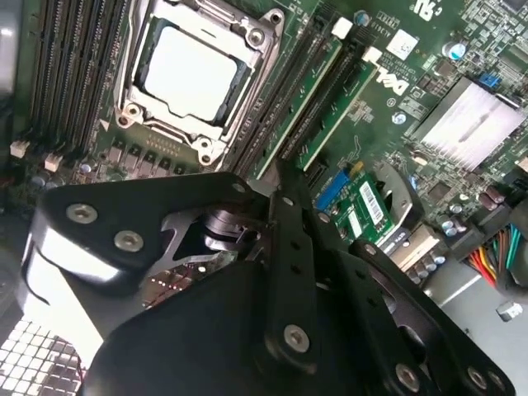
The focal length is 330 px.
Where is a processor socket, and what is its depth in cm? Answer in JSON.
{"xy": [199, 61], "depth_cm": 17.6}
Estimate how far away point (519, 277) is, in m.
0.20
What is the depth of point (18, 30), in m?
0.17
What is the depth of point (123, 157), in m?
0.22
